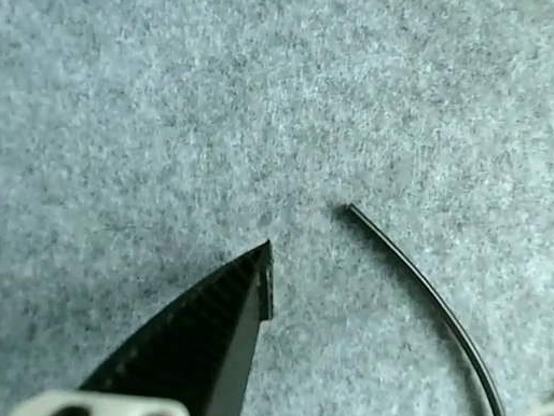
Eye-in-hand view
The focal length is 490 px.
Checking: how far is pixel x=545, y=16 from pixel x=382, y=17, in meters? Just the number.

0.052

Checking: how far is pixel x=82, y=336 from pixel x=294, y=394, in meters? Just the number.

0.061

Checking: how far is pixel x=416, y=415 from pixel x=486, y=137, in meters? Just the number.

0.085

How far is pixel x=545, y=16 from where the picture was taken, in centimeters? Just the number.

14.4

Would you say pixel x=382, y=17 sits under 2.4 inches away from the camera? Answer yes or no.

No

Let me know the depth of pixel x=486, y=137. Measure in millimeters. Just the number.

144

